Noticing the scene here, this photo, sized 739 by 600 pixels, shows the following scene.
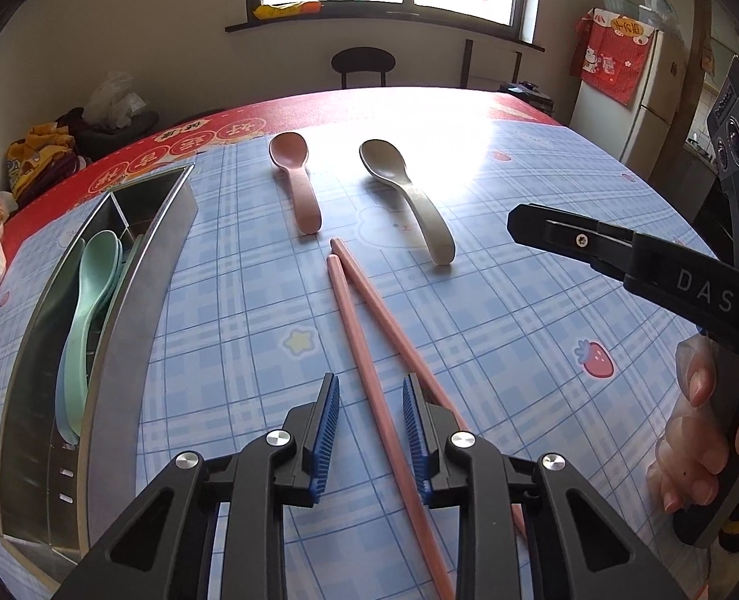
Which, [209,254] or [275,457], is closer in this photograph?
[275,457]

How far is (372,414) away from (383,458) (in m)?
0.020

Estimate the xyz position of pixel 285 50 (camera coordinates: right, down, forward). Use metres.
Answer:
(-0.316, -0.944, 0.842)

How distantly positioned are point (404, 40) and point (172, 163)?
1203 mm

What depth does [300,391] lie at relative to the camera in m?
0.130

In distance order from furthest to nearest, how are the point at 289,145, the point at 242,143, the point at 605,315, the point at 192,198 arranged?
the point at 242,143
the point at 289,145
the point at 192,198
the point at 605,315

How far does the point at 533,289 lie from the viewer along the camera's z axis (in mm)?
171

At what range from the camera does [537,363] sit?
5.49 inches

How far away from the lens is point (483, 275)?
0.582 ft

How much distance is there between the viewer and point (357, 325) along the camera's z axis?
148 mm

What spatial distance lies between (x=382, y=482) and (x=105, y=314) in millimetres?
192

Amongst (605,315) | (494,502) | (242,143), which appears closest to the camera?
(494,502)

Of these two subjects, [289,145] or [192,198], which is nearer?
[192,198]

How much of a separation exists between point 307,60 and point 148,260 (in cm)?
119.2

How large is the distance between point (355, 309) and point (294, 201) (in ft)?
0.300

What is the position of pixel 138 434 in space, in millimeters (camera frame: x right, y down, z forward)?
(-113, 66, 107)

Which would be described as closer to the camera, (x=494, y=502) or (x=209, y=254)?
(x=494, y=502)

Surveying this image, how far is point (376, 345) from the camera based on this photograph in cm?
14.6

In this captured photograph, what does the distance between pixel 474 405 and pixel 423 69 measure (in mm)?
1448

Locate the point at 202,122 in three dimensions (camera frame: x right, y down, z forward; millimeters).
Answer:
(-280, -298, 393)

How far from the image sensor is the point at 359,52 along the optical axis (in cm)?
88.8

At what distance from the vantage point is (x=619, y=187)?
0.966 feet

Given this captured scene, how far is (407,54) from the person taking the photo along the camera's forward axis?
1001 millimetres
